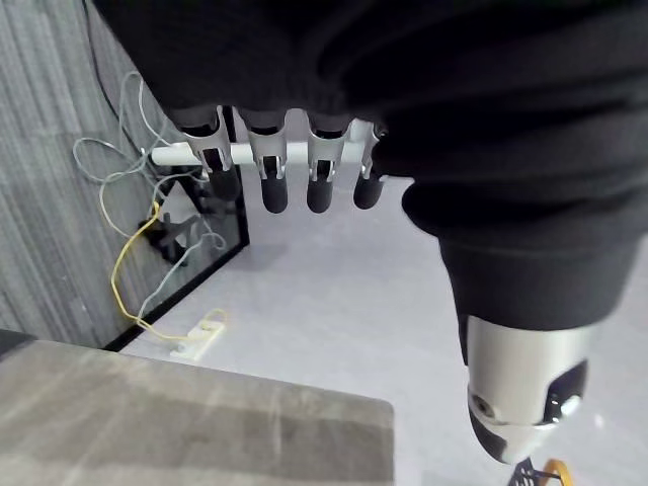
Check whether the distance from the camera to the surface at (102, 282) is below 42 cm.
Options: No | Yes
No
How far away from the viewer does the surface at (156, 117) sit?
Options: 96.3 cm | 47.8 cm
96.3 cm
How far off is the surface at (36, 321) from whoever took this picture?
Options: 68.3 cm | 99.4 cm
68.3 cm
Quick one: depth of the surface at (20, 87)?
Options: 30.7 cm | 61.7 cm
61.7 cm
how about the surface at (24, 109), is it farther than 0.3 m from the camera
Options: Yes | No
Yes
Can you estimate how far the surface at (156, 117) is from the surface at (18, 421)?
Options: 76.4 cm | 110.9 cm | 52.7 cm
110.9 cm
